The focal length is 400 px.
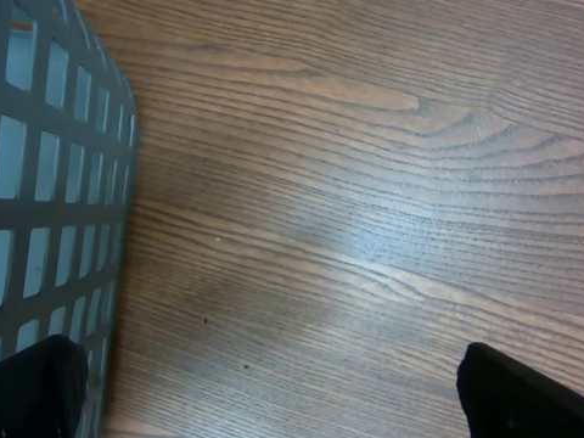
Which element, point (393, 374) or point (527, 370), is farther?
point (393, 374)

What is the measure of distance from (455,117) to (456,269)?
0.361ft

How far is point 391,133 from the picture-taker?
0.960 ft

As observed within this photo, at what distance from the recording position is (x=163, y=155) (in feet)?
0.959

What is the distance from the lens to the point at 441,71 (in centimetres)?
29.3

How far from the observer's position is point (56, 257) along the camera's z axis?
16.1 centimetres

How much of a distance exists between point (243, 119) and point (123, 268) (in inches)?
5.66

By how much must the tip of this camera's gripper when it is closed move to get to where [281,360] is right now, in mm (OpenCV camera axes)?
(-1, 70, 196)

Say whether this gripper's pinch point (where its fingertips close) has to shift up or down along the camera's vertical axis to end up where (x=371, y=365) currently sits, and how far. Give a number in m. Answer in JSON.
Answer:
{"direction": "down", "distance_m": 0.073}

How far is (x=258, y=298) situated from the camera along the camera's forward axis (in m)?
0.291

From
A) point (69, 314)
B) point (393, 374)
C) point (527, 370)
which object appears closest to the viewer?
point (527, 370)

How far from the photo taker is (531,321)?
0.954ft

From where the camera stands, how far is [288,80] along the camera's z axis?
29.3cm

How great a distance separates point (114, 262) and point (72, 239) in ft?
0.291

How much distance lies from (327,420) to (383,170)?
0.614 ft

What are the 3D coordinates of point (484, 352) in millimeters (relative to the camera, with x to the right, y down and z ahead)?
(42, 29, 89)

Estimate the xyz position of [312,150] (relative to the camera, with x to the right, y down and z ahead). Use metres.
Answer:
(0.014, -0.050, 0.292)

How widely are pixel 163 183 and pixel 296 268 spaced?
11.8 centimetres

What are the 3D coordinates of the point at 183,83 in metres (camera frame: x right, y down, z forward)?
(-0.082, -0.102, 0.293)

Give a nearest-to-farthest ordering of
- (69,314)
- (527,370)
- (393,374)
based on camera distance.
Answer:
(527,370) → (69,314) → (393,374)

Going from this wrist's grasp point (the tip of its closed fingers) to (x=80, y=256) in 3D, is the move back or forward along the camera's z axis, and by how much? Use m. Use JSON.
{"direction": "forward", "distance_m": 0.093}

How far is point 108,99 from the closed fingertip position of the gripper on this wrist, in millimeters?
178

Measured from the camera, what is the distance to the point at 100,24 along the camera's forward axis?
0.963 ft

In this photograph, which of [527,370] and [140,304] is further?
[140,304]

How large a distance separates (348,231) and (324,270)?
3.3 cm

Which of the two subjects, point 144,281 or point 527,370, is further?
point 144,281

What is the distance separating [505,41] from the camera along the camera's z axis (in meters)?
0.294
